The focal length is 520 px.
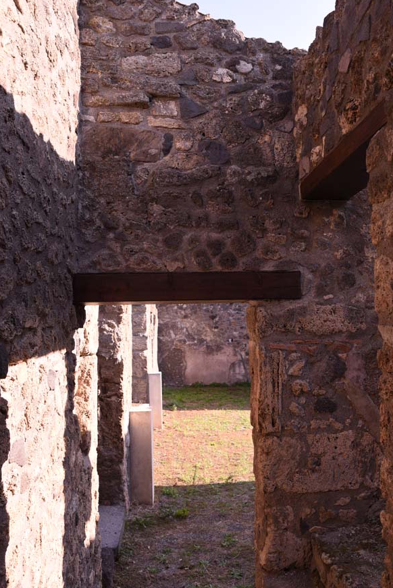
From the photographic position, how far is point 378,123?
6.73 feet

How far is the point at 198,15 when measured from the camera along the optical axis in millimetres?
3429

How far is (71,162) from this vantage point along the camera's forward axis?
304 centimetres

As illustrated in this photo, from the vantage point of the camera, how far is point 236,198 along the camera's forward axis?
3286mm

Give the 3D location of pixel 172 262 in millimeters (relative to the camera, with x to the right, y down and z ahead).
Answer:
(-148, -193, 3224)

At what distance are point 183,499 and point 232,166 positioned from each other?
4073mm

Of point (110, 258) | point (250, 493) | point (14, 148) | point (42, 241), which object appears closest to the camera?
point (14, 148)

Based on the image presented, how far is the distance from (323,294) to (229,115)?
1.31 m

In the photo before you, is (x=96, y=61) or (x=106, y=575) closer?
(x=96, y=61)

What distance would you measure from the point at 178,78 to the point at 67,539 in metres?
2.88

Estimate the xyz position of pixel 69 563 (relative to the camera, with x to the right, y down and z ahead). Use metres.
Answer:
(-0.71, 1.50, 2.94)

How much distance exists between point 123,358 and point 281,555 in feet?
8.81

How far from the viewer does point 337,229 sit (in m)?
3.30

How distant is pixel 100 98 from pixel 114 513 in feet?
12.4

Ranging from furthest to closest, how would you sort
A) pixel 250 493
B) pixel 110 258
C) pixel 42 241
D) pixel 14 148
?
pixel 250 493
pixel 110 258
pixel 42 241
pixel 14 148

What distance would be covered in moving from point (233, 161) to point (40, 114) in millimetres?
1333

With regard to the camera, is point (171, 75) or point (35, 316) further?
point (171, 75)

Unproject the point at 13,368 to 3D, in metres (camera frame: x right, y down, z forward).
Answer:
(-0.72, 0.30, 2.07)

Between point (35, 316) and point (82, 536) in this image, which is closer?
point (35, 316)

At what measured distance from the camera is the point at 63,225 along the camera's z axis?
284 cm

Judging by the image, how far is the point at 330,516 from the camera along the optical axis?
3183mm

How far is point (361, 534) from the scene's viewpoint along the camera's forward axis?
10.1ft

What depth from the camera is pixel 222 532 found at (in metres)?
5.08
